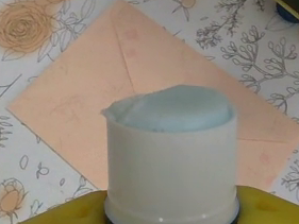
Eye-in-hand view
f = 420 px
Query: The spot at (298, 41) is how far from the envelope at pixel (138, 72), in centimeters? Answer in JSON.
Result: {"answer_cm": 11.8}
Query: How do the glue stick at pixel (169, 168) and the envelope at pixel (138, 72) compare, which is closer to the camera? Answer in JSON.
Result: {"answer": "glue stick"}
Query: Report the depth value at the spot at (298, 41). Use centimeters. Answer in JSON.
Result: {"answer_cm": 29.1}
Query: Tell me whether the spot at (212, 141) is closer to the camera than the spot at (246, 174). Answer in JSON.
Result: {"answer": true}
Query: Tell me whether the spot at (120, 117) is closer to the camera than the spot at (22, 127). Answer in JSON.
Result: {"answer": true}
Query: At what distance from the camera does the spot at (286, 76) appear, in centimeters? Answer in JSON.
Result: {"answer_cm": 28.2}
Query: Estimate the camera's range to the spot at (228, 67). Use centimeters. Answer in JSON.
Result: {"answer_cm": 28.4}
